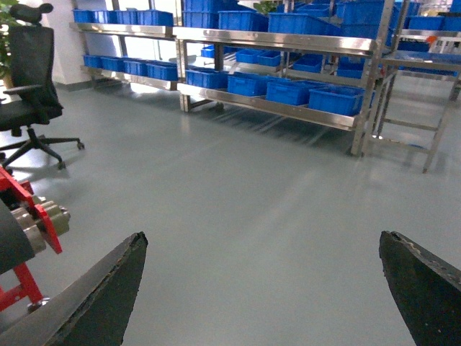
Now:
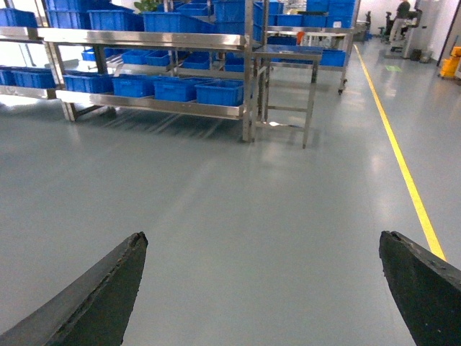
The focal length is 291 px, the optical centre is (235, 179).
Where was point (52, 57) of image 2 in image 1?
[180, 53]
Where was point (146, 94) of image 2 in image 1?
[257, 93]
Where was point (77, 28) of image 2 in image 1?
[206, 27]
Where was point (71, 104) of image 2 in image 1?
[187, 97]
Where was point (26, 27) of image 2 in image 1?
[164, 26]
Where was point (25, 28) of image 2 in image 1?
[164, 27]
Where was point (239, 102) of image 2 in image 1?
[355, 112]
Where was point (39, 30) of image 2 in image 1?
[174, 29]
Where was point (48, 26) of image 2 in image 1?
[182, 25]
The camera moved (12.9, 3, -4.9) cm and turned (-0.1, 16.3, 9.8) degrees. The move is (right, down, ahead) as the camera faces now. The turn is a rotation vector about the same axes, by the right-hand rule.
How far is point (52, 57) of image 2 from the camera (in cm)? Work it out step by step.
In image 1: (180, 53)
Lens distortion: small
With the camera's turn undone = (180, 53) rotated by (0.1, -16.3, -9.8) degrees = (63, 58)
Parallax in x = 63 − 52 = 11 px
Pixels from centre = 63 − 235 = -172 px
Depth = (focal length × move right − pixels from centre × move ahead) / parallax = (291 × 12.9 − (-172) × (-4.9)) / 11 = (3753.9 − 842.8) / 11 = 2911.1 / 11 = 264.6 cm
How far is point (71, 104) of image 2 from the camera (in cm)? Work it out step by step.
In image 1: (187, 97)
Lens distortion: small
With the camera's turn undone = (187, 97) rotated by (0.1, -16.3, -9.8) degrees = (80, 106)
Parallax in x = 80 − 71 = 9 px, too small to triangulate
Depth by eye ≈ 293.6 cm
